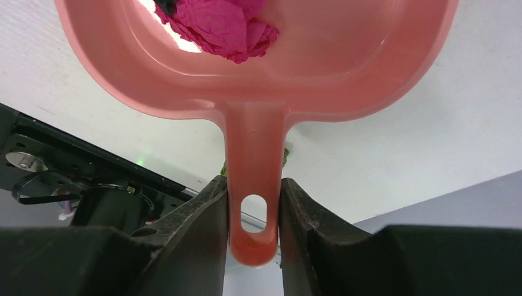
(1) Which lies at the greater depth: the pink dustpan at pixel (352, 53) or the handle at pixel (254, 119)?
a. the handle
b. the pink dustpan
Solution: b.
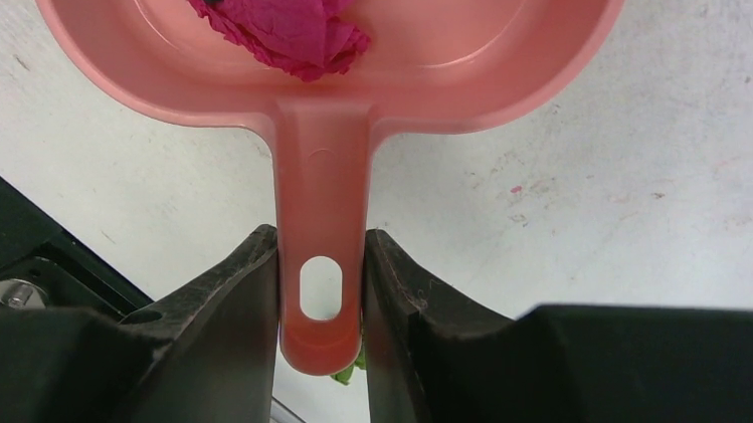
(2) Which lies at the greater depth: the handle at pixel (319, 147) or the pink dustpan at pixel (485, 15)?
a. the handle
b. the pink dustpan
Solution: b.
